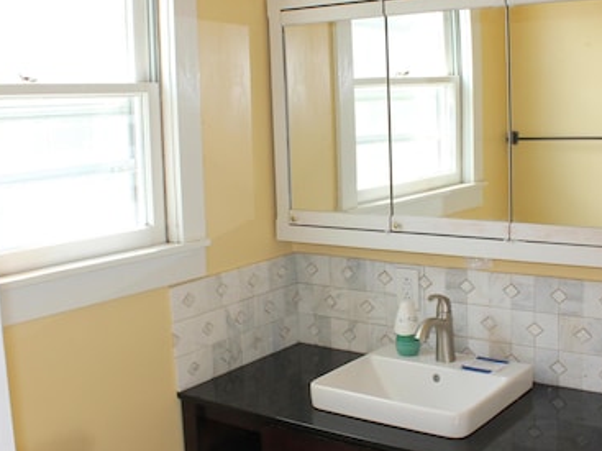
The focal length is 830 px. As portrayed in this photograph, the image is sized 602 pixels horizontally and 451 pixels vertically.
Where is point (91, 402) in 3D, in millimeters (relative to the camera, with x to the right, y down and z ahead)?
(-554, 468, 2249)

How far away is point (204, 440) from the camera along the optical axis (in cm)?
251

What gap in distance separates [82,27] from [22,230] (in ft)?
1.81

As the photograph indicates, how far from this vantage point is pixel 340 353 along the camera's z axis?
278 centimetres

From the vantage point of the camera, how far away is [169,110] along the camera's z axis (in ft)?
7.81

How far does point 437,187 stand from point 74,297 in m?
1.06

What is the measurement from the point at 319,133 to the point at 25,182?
0.95 metres

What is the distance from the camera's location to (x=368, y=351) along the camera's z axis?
2.75 meters

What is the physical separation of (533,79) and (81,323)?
53.9 inches

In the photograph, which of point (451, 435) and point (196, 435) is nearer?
point (451, 435)

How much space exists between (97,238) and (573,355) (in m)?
1.36

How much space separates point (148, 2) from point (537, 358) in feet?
4.96

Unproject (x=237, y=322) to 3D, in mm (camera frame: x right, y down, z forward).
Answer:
(-201, 306, 2657)

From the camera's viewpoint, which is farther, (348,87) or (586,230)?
(348,87)

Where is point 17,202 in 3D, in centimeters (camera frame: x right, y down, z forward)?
(-69, -6, 206)

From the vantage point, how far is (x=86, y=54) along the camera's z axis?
2.21 metres

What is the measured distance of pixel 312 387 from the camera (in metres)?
2.31

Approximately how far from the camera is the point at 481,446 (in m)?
2.02

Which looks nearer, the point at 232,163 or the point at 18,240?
the point at 18,240

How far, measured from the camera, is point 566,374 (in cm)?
236

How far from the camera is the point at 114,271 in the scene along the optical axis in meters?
2.25
